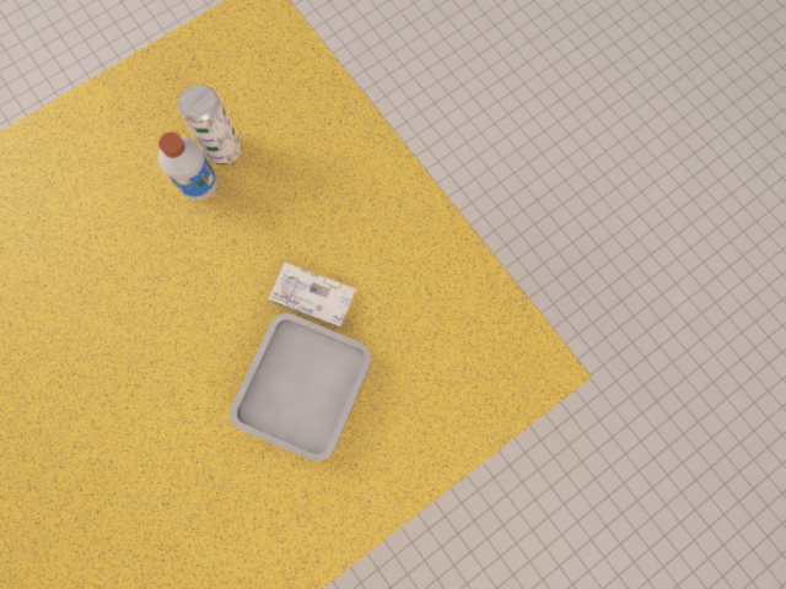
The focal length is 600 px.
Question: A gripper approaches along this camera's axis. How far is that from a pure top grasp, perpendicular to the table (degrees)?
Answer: 14 deg

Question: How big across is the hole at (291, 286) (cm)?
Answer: 2.9 cm

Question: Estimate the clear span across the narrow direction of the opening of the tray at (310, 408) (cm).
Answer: 12.8 cm

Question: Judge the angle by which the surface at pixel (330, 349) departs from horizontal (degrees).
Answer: 0 deg

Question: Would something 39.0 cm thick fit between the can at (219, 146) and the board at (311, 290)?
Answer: No

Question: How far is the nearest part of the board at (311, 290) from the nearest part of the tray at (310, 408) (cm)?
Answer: 1.0 cm

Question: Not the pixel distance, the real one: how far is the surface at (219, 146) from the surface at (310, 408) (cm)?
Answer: 38.4 cm

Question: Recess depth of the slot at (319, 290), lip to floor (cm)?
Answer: 1.1 cm

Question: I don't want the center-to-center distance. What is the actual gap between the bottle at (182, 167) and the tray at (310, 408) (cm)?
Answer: 21.5 cm

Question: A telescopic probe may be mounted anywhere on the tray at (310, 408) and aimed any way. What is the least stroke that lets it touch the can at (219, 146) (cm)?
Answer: 25.0 cm

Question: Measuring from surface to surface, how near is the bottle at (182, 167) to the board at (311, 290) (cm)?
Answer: 15.5 cm

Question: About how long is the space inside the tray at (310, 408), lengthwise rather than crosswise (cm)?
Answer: 14.8 cm

